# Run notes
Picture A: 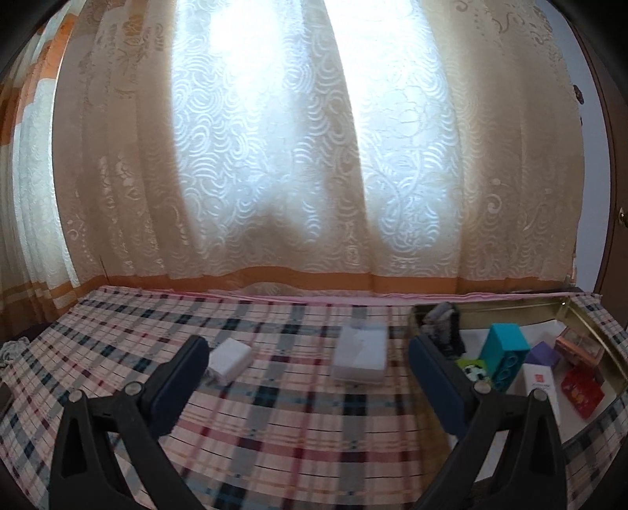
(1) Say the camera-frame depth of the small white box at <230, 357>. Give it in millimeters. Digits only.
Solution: 228
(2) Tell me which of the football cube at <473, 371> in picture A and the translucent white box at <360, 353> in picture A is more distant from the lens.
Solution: translucent white box
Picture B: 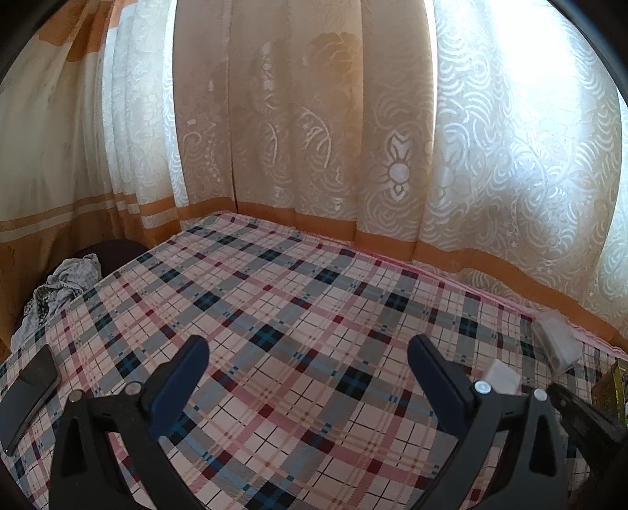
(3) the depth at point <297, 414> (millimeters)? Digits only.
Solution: 146
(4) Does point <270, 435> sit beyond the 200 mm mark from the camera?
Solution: no
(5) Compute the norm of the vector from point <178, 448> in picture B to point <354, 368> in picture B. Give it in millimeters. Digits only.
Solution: 149
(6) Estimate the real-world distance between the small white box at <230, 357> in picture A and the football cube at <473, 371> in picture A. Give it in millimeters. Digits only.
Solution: 236
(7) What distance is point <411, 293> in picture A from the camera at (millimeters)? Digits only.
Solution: 355
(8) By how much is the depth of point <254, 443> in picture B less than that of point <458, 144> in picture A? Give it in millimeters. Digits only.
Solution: 116
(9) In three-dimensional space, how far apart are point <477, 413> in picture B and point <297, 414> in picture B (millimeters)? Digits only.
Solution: 127
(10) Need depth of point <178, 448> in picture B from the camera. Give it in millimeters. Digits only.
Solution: 111
